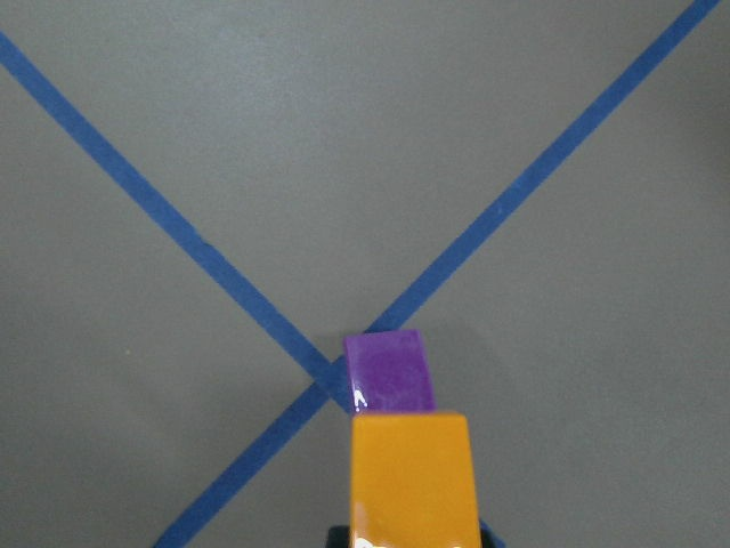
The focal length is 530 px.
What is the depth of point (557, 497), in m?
0.222
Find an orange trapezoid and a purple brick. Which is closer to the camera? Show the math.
Orange trapezoid: pixel (412, 481), depth ≈ 14.0 cm
Purple brick: pixel (390, 369), depth ≈ 20.2 cm
Comparison: 14.0 < 20.2
Closer: orange trapezoid
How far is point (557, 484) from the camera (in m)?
0.223
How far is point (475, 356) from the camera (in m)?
0.230
